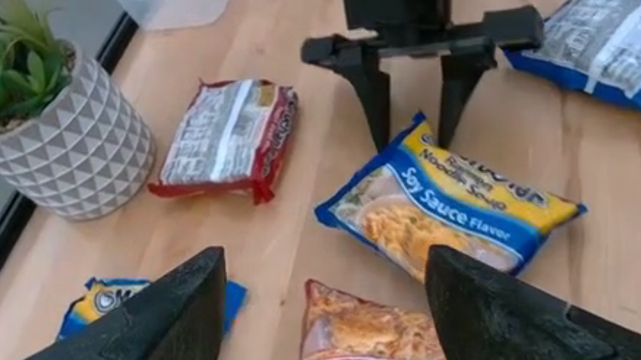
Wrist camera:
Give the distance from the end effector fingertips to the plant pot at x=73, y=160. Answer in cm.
34.6cm
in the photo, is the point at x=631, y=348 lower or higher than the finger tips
lower
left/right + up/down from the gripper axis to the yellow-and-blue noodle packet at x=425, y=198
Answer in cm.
7.9cm right / 5.8cm down
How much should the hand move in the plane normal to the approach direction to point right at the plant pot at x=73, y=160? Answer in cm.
19.2cm left / 5.7cm down
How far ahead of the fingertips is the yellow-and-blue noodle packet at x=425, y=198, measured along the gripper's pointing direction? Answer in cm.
19.9cm
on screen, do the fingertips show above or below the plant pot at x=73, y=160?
below
